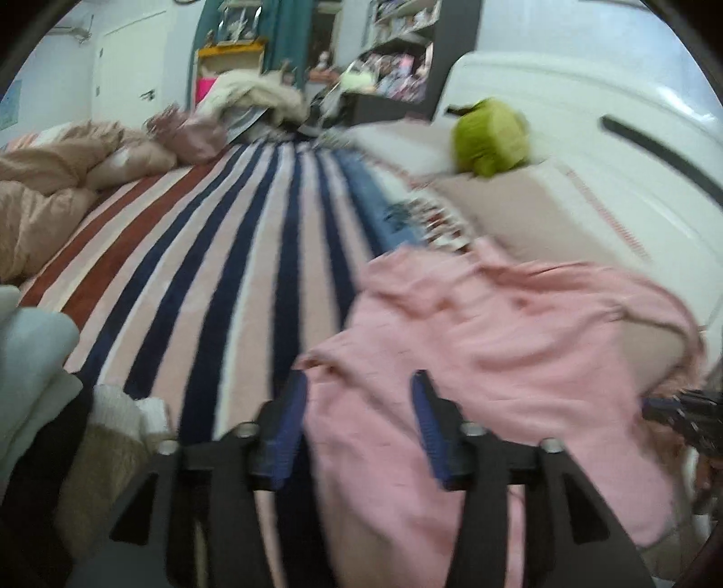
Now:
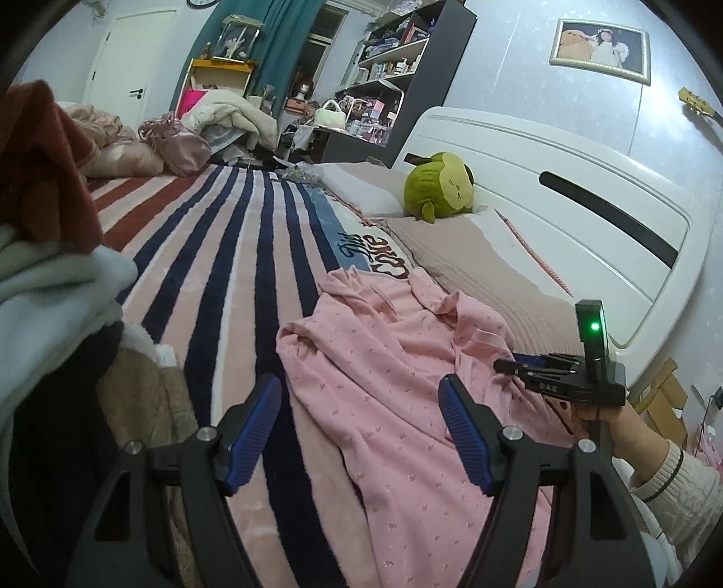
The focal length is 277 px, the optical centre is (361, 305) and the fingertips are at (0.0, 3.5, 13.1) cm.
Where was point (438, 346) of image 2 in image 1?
[522, 352]
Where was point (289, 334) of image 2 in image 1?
[313, 365]
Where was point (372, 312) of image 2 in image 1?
[427, 316]
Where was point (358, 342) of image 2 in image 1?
[409, 368]
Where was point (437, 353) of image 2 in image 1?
[521, 365]
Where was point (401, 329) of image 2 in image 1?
[468, 333]
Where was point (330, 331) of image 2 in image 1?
[370, 357]
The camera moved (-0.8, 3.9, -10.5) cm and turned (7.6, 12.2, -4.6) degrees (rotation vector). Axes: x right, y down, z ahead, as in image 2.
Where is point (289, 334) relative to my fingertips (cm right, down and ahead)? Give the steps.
In image 1: (313, 365)
Lens distortion: small
Without the rotation = (313, 365) rotated by (-7.6, -12.2, 4.6) degrees = (239, 403)
Parallax in y = 403 - 334 = 69 px
Pixels from centre = 403 - 305 = 98 px
Depth = (focal length * move down - pixels from centre * move ahead) / parallax = (277 * 3.9 - 98 * (-10.5)) / 69 = (1080.3 - (-1029)) / 69 = 2109.3 / 69 = 30.6 cm
Right of the camera = (x - centre x) * depth / focal length = (289 - 361) * 30.6 / 277 = -8.0 cm
Down from the camera = (y - centre y) * depth / focal length = (334 - 305) * 30.6 / 277 = 3.2 cm
From the fingertips = (right, down, depth) - fingertips = (-8.0, 3.2, 30.6) - (0.0, 3.5, 13.1) = (-8.0, -0.3, 17.5) cm
Would closing now pinch that exact spot? no
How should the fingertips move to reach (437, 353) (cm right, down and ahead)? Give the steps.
In image 1: (521, 365)
Lens distortion: too large to triangulate
Depth by eye: about 36.8 cm
Right of the camera: about 10.6 cm
Down from the camera: about 6.7 cm
From the fingertips = (right, down, depth) - fingertips = (10.6, 6.7, 36.8) - (0.0, 3.5, 13.1) = (10.6, 3.2, 23.7) cm
Would closing now pinch that exact spot? no
